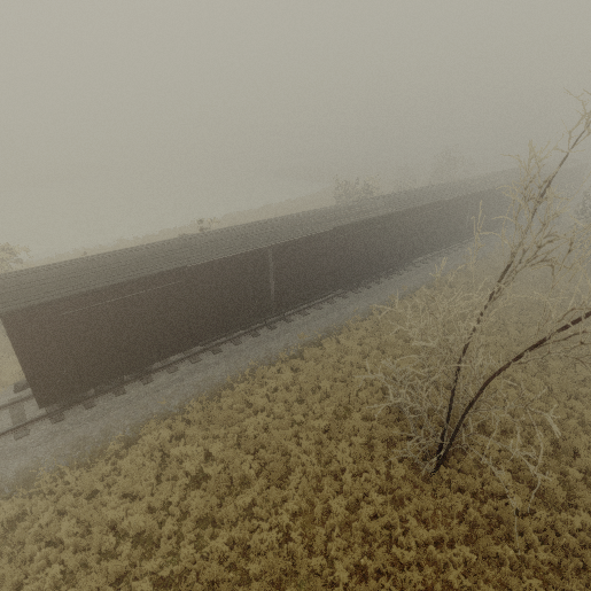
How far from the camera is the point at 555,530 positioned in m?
10.1

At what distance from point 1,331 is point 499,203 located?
34464 mm

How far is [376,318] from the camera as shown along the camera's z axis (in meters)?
20.2

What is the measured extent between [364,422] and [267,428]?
3.62 metres

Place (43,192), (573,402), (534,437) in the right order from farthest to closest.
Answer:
(43,192) > (573,402) > (534,437)

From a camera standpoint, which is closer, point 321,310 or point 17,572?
point 17,572

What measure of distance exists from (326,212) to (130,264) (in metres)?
10.3

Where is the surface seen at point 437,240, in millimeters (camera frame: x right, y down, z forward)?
(10050, -3909, 24973)

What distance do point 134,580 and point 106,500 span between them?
2.55 meters

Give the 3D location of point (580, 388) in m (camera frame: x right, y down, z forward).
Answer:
(11.93, 3.87, 14.58)

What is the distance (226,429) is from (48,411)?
643 centimetres

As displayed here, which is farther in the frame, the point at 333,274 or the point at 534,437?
the point at 333,274

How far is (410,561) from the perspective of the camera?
382 inches

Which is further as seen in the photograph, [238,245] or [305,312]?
[305,312]

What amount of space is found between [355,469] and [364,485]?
2.55ft

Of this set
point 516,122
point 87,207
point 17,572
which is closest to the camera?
point 17,572

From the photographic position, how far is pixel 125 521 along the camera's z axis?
1073cm

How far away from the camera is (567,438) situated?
39.7 ft

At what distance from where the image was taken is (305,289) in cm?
1860

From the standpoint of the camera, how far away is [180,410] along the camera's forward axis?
48.5 feet
